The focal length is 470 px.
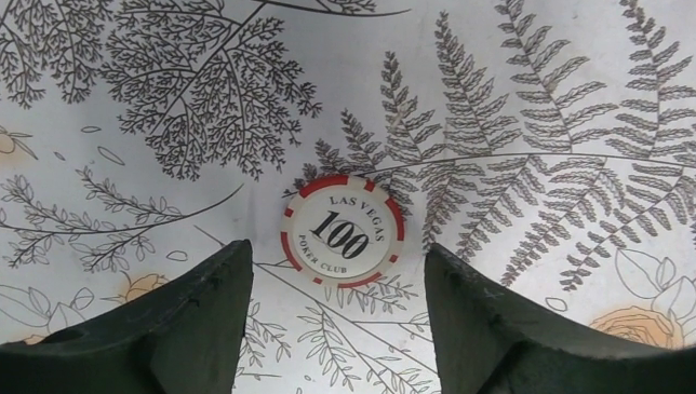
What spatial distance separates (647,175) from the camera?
0.147 meters

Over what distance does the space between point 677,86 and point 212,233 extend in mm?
150

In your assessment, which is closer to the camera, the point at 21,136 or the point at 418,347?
the point at 21,136

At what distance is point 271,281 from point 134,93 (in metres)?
0.075

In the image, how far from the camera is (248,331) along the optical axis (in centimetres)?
16.9

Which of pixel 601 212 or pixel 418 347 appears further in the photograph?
pixel 418 347

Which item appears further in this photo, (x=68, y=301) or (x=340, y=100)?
(x=68, y=301)

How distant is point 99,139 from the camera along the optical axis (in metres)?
0.141

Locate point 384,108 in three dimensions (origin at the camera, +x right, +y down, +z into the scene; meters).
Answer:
(0.011, -0.026, 0.139)

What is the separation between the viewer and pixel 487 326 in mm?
83

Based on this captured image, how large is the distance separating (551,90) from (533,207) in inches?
1.49

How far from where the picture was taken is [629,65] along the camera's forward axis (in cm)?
13.4

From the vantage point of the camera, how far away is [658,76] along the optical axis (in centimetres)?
13.5

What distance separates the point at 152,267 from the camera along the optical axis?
0.520 feet

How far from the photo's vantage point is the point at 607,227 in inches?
6.06

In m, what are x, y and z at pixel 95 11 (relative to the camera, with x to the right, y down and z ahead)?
(-0.071, -0.052, 0.128)

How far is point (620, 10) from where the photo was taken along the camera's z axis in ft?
0.422

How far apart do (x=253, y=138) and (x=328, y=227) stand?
0.121 ft

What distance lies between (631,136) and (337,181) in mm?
91

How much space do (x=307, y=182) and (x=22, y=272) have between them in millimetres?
106

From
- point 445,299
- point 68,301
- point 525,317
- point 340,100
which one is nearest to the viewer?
point 525,317

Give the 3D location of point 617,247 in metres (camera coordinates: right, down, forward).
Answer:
(0.091, 0.017, 0.157)

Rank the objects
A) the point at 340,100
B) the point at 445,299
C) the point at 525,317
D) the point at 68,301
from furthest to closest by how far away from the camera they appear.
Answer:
the point at 68,301 → the point at 340,100 → the point at 445,299 → the point at 525,317
